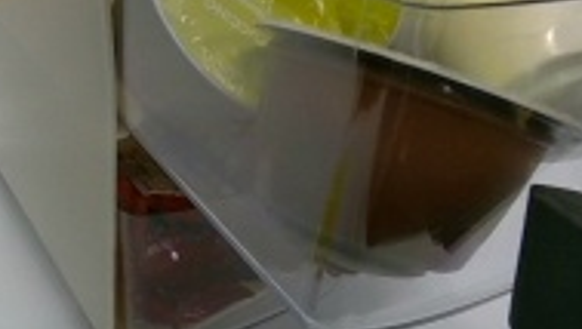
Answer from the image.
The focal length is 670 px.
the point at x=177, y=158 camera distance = 13.1 cm
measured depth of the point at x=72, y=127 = 16.5 cm
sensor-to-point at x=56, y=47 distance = 15.7 cm
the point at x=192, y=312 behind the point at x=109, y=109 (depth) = 5.7 cm
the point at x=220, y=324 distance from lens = 21.2 cm
